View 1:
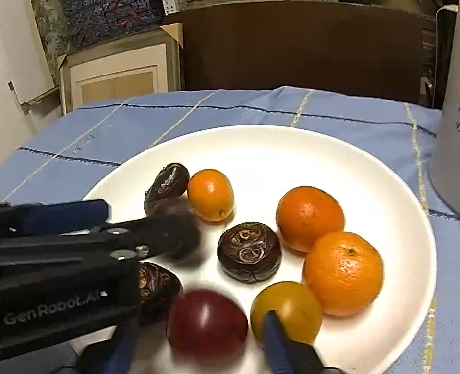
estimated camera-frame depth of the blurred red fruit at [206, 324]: 0.11 m
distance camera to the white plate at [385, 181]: 0.21 m
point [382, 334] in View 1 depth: 0.13 m
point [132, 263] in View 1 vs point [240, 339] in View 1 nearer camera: point [132, 263] in View 1
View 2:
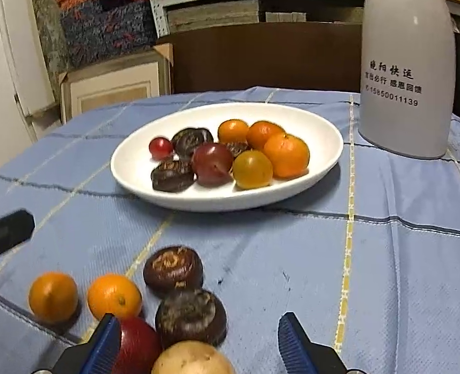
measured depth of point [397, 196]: 0.27 m
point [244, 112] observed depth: 0.43 m
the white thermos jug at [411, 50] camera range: 0.28 m
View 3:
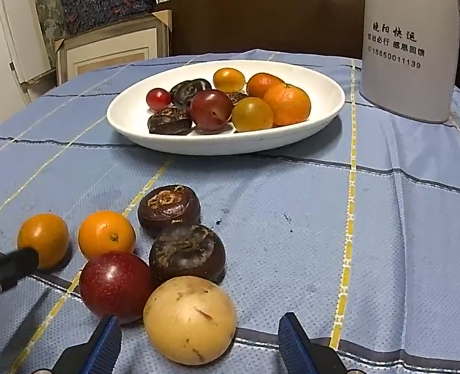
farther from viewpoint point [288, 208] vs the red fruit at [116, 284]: point [288, 208]
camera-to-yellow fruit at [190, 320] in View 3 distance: 0.11 m
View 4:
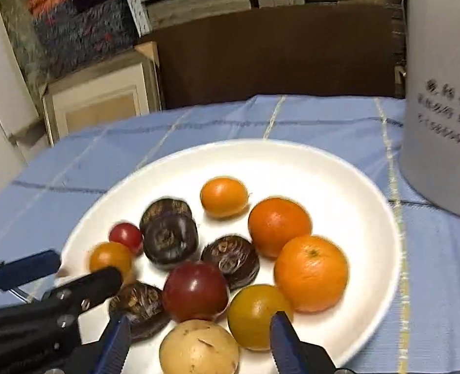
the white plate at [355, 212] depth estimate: 0.22 m
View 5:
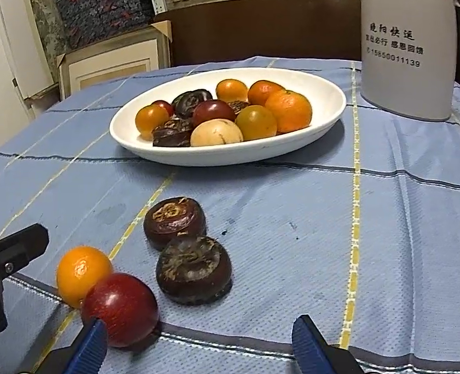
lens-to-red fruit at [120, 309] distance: 0.12 m
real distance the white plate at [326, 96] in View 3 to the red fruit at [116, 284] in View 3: 0.29 m
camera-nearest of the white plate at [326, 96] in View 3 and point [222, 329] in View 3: point [222, 329] in View 3
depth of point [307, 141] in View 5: 0.25 m
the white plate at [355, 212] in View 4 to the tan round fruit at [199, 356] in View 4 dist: 0.16 m
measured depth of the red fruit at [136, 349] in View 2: 0.13 m
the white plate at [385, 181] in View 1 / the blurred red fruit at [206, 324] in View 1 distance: 0.17 m
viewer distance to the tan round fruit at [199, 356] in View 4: 0.13 m
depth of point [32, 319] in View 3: 0.14 m
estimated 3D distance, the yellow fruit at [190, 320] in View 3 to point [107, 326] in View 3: 0.03 m
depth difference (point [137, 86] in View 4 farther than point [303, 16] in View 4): 0.22 m
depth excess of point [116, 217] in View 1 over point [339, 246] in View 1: 0.09 m
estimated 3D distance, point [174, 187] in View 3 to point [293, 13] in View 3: 1.06 m
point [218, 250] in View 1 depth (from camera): 0.18 m
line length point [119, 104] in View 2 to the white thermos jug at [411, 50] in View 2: 0.62 m
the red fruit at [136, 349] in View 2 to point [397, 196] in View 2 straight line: 0.27 m
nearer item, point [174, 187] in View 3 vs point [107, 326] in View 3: point [107, 326] in View 3
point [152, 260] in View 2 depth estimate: 0.20 m
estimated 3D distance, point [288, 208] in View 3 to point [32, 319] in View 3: 0.18 m
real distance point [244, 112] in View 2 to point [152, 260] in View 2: 0.29 m
